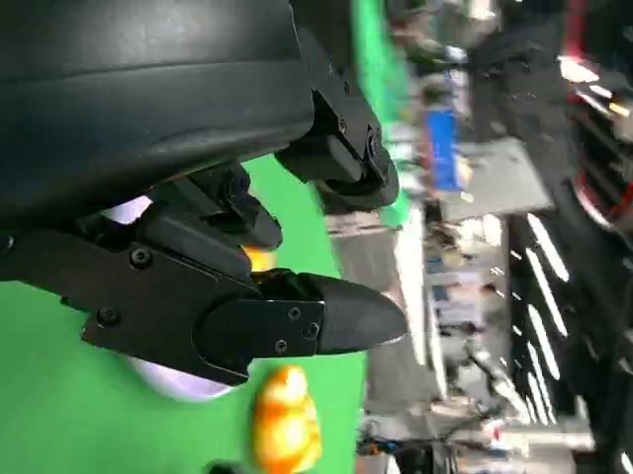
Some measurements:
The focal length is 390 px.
Find the real distance, not the image one, between the orange bun at column 285, row 430 and the surface at column 569, row 320. Answer in meters.
4.59 meters

Depth reading at the orange bun at column 285, row 430? Answer in meters.
0.36 meters

So how far away from us is the surface at column 558, row 293 in this picture? Answer in meters.
4.03 meters

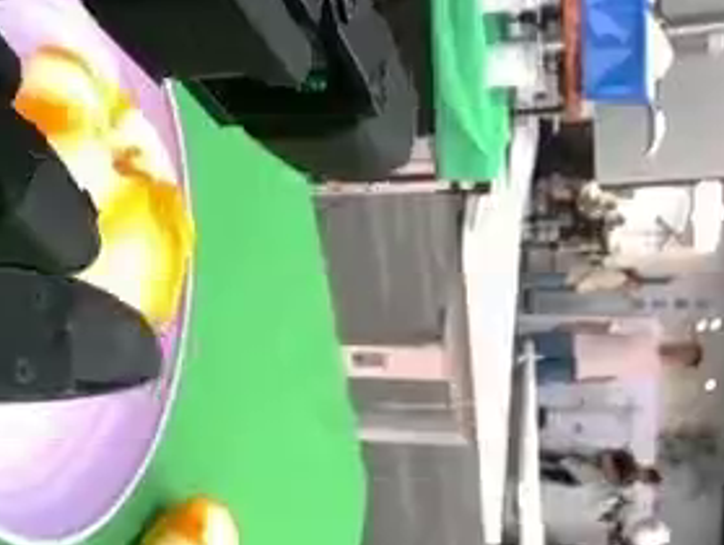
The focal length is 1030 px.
Find the real distance, not the image one, between the plate at column 58, row 478 and the surface at column 364, row 299. Answer in meters.
1.05 meters

Depth reading at the plate at column 58, row 478? Answer in meters.
0.35 meters

So how far away from us is the surface at column 364, row 299 in this picture? Answer in meters.
1.39 meters

